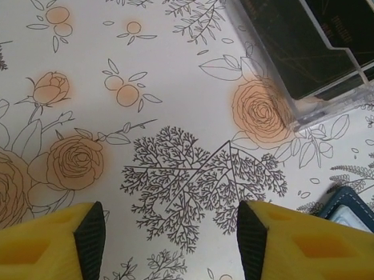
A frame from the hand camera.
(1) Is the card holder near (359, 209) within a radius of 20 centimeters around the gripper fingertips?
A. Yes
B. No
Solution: A
